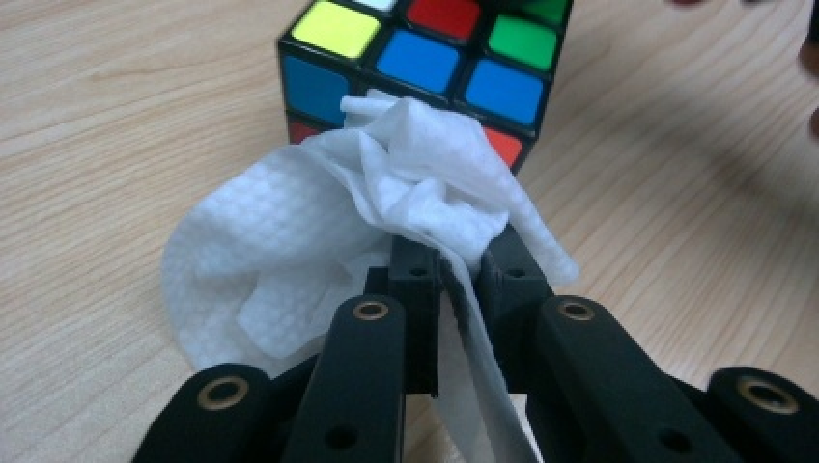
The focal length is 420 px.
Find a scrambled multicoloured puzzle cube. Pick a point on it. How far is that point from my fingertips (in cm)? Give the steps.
Where the fingertips would meet: at (445, 259), depth ≈ 11.4 cm
Scrambled multicoloured puzzle cube: at (452, 53), depth ≈ 9.1 cm
Forward = object depth − fingertip depth = 9.1 − 11.4 = -2.3 cm
Right of the fingertips ≈ 0.0 cm
Down from the fingertips ≈ -4.7 cm
Distance = √(forward² + right² + down²) = √((-2.3)² + 0.0² + (-4.7)²) = 5.2 cm
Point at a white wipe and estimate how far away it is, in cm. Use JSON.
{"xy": [277, 244], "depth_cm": 9.1}
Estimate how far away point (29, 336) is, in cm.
10.1
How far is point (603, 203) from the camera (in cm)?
14.8
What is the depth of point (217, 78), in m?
0.15
